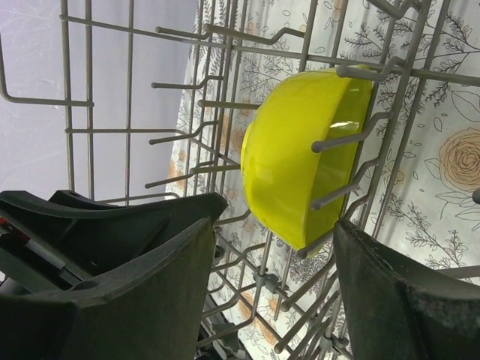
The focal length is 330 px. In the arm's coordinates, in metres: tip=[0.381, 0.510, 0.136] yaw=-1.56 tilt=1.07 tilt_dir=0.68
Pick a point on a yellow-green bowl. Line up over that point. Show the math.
Yellow-green bowl: at (312, 110)
Going straight down, the gripper lands at: (288, 220)
Offset right in the image ≈ 0.011 m
Offset up in the image ≈ 0.051 m
Image right, in the arm's axes = (cos(yaw), sin(yaw)) = (cos(-1.56), sin(-1.56)) = (0.011, -1.000)
Image up, in the arm's axes = (-sin(yaw), cos(yaw)) = (1.000, 0.011)
Move = offset right × image right + offset up × image up = 0.011 × (0.011, -1.000) + 0.051 × (1.000, 0.011) = (0.051, -0.010) m
New position = tip + move = (0.381, 0.510) + (0.051, -0.010) = (0.432, 0.500) m
Length of the move = √(0.051² + (-0.010)²) = 0.052 m
Already lined up (within 0.02 m)? 0.052 ≥ 0.02, so no
